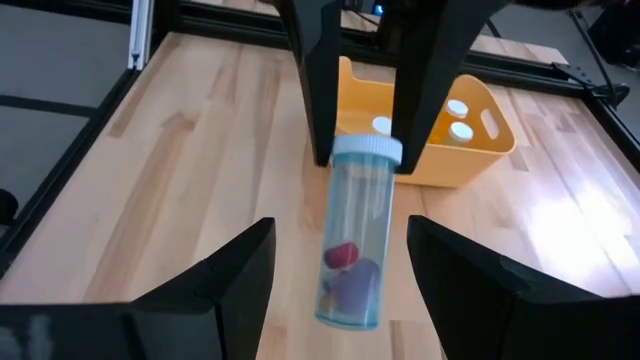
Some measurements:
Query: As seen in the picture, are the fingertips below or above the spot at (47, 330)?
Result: above
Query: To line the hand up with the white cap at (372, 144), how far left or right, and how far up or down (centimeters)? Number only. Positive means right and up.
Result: 0.6, 3.0
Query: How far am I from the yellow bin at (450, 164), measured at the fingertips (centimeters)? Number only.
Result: 26.2
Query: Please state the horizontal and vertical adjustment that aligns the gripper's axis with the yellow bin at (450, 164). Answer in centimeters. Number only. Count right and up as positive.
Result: 12.5, -5.0
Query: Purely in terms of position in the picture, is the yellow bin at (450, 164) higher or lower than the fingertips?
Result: higher
